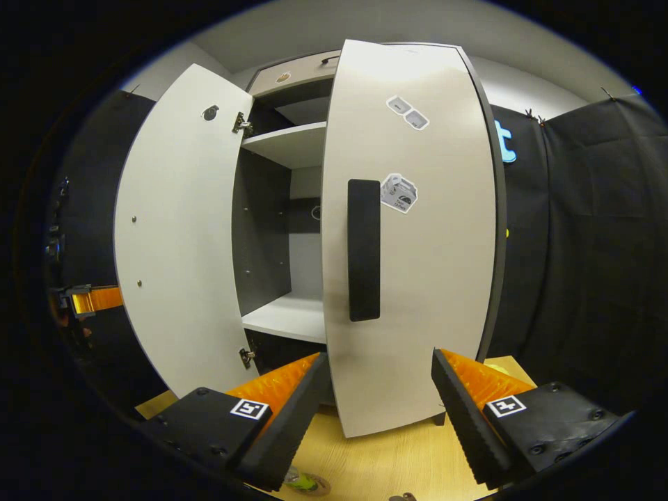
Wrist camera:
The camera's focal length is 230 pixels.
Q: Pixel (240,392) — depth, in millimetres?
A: The depth is 85 millimetres.
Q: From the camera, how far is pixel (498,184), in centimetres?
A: It's 23.8 centimetres away.
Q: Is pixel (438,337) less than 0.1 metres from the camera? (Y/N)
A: N
